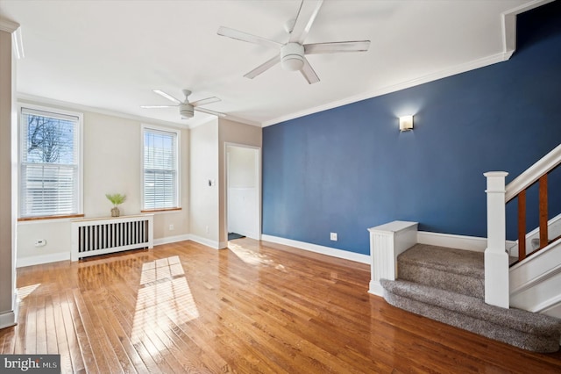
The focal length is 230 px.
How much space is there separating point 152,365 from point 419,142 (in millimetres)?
3773

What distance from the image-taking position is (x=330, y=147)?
4.25 metres

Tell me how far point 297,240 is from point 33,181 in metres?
4.62

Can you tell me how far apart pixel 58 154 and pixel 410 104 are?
575 cm

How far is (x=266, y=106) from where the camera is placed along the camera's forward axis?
4316 millimetres

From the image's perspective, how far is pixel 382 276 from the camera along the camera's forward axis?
271 cm

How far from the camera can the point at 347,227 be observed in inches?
157

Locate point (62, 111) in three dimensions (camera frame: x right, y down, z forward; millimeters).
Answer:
(-3763, -1310, 4039)

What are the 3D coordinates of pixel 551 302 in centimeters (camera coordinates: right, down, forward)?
(218, 92, 188)

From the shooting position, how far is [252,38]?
1.85m

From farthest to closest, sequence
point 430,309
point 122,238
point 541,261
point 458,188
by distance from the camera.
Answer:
point 122,238, point 458,188, point 430,309, point 541,261

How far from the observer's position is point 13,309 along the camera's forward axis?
2152mm

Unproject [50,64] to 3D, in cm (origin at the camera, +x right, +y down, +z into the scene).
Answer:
(-275, -146, 280)

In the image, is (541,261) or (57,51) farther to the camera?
(57,51)

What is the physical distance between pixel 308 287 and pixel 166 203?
3.88 m

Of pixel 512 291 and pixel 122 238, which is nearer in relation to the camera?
pixel 512 291

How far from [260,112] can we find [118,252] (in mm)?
3832

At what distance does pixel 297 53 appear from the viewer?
2.00 m

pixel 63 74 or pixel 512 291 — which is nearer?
pixel 512 291

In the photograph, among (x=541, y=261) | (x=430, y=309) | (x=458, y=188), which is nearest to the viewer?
(x=541, y=261)

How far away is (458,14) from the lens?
2.03 meters

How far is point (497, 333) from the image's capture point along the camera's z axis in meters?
1.94

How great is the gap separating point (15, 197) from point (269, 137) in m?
4.06
